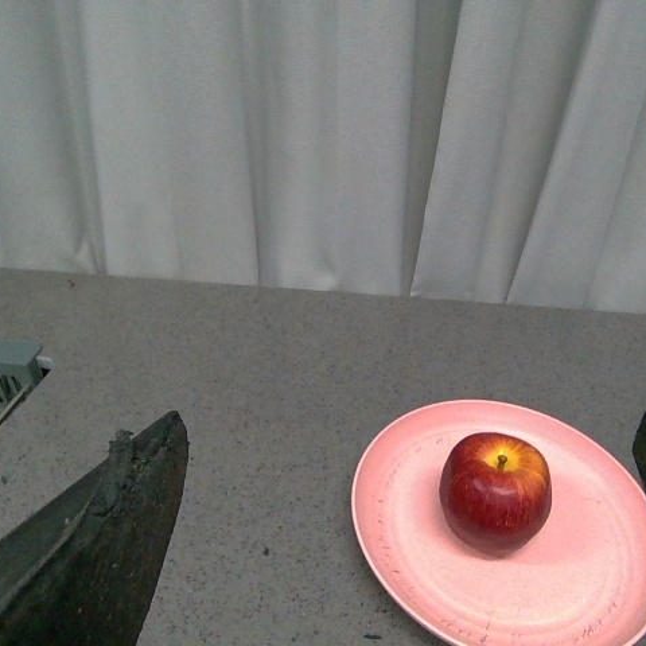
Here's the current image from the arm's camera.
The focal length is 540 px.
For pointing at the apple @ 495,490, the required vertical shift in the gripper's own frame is down.
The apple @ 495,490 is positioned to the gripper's right.
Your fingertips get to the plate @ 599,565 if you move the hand 164 millimetres to the right, 270 millimetres down and 167 millimetres forward.
